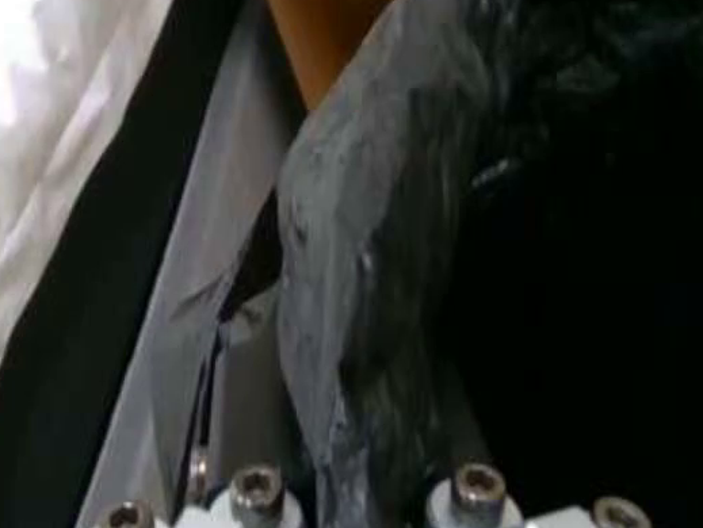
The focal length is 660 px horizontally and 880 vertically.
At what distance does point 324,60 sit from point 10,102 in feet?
1.866

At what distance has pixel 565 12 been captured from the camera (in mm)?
156

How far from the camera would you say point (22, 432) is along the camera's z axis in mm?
450

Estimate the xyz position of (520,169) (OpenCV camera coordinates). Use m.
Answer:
(0.042, -0.017, 0.176)

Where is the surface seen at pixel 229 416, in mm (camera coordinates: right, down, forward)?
(-22, 20, 113)

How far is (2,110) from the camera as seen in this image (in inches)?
16.33

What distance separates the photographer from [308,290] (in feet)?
0.371

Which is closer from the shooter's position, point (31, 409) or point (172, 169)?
point (31, 409)

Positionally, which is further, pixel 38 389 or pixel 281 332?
pixel 38 389

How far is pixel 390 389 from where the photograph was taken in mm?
105

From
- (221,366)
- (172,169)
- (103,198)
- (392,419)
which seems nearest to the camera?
(392,419)

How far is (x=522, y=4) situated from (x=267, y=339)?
0.241 feet

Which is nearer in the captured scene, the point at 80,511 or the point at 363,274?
the point at 363,274

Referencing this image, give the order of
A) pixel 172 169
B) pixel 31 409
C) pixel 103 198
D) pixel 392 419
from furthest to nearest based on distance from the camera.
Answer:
pixel 172 169 → pixel 103 198 → pixel 31 409 → pixel 392 419

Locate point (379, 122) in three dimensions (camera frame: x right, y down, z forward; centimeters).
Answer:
(0.4, -1.8, 11.7)

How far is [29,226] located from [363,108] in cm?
38.6

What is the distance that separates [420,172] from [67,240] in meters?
0.483

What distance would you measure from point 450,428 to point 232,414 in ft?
0.122

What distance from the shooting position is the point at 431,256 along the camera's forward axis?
11.6 cm

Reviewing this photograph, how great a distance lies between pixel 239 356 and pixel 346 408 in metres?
0.033

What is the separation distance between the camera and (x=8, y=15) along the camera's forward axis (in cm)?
43.3

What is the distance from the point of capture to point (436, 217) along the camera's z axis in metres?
0.117

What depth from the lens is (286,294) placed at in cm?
12.0
